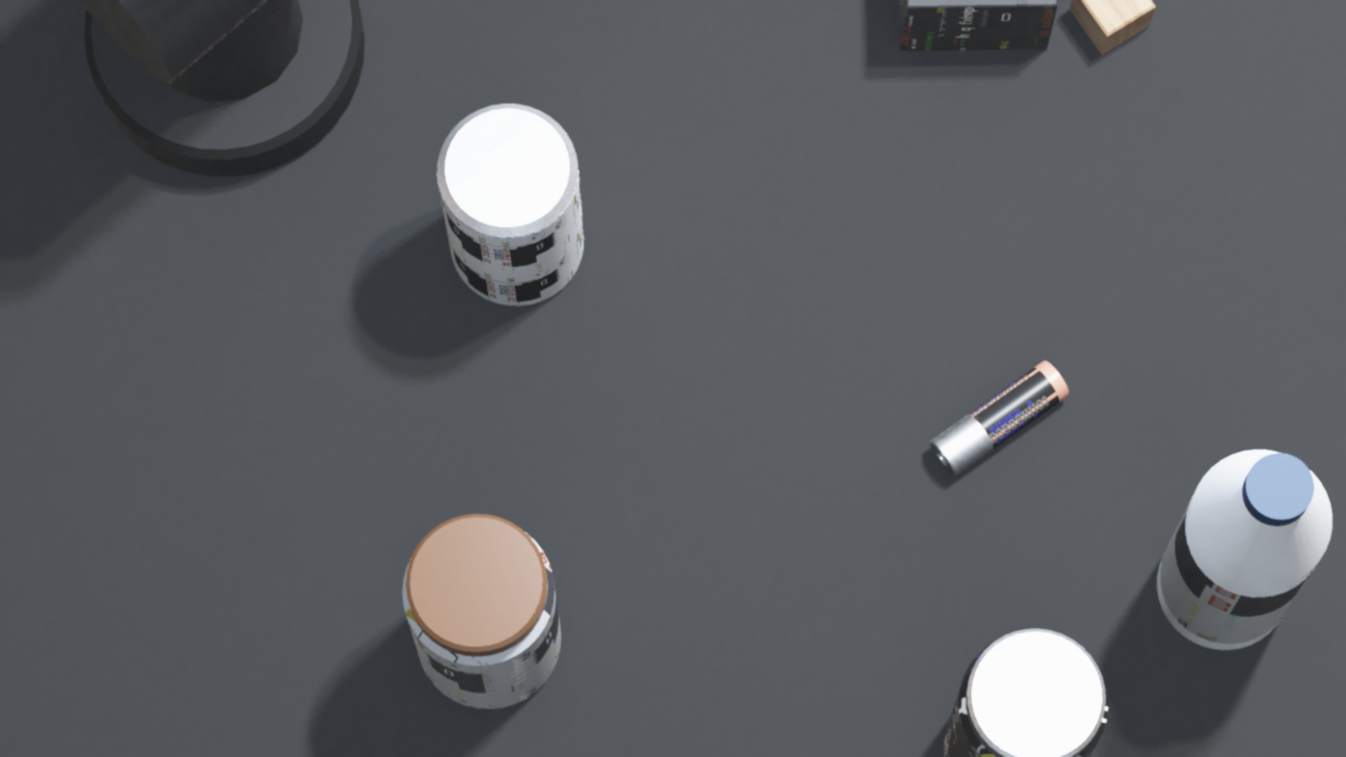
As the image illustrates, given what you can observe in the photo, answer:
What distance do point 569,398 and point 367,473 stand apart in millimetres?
105

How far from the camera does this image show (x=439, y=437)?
80.09 inches

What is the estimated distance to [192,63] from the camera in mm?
1919

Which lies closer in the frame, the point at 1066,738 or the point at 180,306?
the point at 1066,738

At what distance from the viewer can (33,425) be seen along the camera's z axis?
203.7cm

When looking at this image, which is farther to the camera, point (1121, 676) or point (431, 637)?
point (1121, 676)

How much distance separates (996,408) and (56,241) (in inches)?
18.59

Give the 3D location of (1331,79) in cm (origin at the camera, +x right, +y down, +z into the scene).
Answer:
(32.9, -15.0, 208.2)

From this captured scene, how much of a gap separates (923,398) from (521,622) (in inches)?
10.65

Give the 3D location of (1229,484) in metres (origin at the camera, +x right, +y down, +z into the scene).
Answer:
(0.248, 0.047, 1.857)

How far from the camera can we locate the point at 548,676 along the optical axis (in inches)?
78.56

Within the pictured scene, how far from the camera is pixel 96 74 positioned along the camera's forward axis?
6.723 ft

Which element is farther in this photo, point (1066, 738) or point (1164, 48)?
point (1164, 48)

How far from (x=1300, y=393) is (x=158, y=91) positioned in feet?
1.903

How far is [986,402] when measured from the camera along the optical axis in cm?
202.3

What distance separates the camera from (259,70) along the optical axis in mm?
2021

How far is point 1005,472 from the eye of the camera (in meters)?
2.029
